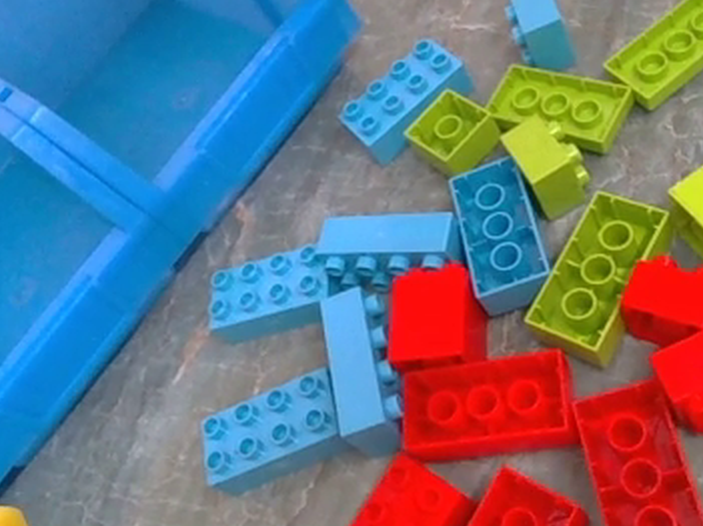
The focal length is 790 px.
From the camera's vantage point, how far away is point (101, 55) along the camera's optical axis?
0.57 m

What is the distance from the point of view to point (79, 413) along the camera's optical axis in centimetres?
41.9

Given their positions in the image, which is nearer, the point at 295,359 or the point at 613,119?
the point at 613,119

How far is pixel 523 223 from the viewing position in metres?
0.34

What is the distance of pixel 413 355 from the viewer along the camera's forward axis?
0.31 meters

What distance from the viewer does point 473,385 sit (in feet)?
1.01

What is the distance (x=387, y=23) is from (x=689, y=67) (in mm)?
186

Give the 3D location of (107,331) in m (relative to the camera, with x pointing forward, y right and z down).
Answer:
(0.396, -0.119, 0.033)

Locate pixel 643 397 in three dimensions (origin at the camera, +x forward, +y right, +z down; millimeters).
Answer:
(271, 103, 47)

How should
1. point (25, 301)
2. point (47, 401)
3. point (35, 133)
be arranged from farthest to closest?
point (25, 301) > point (47, 401) > point (35, 133)

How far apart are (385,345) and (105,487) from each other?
0.16 metres

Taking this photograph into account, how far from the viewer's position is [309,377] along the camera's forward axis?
335 millimetres

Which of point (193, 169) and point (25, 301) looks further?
point (25, 301)

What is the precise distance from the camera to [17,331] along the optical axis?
0.47 meters

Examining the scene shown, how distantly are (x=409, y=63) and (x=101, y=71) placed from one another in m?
0.26

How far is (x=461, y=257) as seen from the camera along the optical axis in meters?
0.34

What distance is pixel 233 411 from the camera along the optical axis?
1.131 ft

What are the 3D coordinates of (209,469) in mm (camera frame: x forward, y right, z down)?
(336, -59, 86)

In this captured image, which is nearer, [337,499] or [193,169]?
[337,499]

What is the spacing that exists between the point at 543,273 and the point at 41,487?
0.27 meters

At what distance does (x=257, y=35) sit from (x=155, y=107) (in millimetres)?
81

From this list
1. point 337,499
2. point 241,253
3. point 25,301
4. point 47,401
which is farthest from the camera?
point 25,301

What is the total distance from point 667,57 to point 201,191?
23.3 cm
